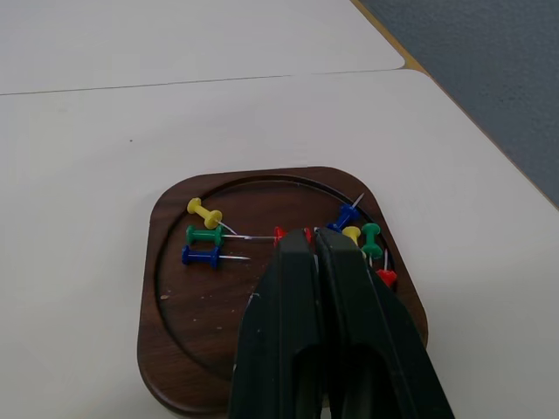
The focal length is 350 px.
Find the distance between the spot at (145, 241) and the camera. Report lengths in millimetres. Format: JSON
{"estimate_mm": 157}
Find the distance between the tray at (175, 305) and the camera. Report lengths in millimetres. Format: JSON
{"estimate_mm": 131}
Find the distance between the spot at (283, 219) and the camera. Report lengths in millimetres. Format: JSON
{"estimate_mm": 159}
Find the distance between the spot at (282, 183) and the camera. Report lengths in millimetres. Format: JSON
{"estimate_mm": 174}
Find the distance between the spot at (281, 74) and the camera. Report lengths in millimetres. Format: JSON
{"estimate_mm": 258}
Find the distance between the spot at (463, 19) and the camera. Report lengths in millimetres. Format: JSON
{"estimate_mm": 377}
